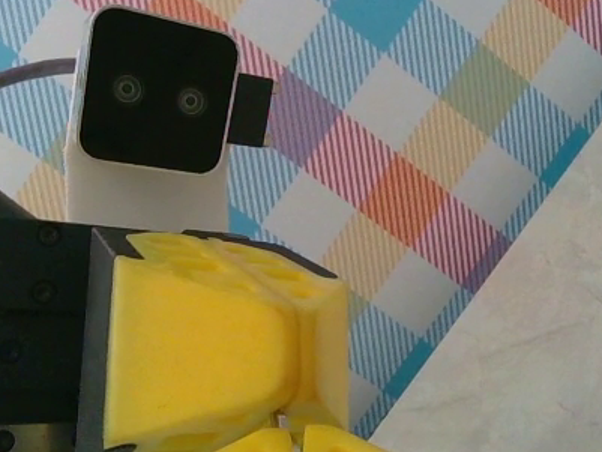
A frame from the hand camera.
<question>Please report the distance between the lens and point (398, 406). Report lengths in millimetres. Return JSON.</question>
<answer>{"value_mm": 698}</answer>
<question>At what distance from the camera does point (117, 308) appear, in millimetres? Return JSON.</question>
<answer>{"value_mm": 104}</answer>
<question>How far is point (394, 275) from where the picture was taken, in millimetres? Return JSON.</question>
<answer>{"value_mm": 768}</answer>
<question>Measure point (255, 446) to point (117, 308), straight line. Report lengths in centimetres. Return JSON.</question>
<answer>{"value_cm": 3.8}</answer>
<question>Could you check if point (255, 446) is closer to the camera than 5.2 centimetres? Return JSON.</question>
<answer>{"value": false}</answer>
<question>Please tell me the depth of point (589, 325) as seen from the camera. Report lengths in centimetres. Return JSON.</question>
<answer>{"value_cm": 50.8}</answer>
